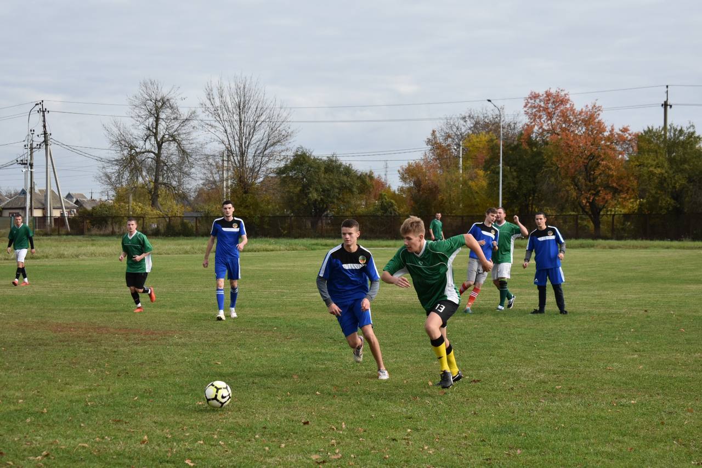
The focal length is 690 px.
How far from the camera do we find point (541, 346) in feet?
32.2

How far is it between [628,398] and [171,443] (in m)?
4.32

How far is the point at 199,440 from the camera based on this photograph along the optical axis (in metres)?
5.46

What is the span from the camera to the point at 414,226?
725cm

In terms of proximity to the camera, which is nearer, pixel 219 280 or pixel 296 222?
pixel 219 280

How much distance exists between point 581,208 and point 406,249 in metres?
50.9

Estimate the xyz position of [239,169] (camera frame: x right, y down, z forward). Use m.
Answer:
(-10.35, -6.03, 64.75)

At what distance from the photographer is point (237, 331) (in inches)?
448

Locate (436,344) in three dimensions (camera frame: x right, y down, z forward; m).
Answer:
(0.91, 1.17, 7.38)

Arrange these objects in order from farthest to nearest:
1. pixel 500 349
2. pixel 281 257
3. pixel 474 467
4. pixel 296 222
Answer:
1. pixel 296 222
2. pixel 281 257
3. pixel 500 349
4. pixel 474 467

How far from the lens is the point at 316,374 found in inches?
318

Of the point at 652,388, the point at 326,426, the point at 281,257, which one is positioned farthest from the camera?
the point at 281,257

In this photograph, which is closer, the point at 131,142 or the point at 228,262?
the point at 228,262

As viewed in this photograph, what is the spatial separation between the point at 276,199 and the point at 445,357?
57.9m

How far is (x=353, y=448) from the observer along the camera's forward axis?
5.29 metres

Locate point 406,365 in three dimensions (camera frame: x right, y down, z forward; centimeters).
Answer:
(68, 162, 855)

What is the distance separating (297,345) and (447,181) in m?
55.2

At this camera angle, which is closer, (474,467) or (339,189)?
(474,467)

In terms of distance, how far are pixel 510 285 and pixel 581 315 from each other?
271 inches

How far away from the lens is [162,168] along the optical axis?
67.5 metres

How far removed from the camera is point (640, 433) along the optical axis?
18.4 feet

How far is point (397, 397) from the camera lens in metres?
6.93

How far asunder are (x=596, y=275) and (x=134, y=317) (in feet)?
53.2
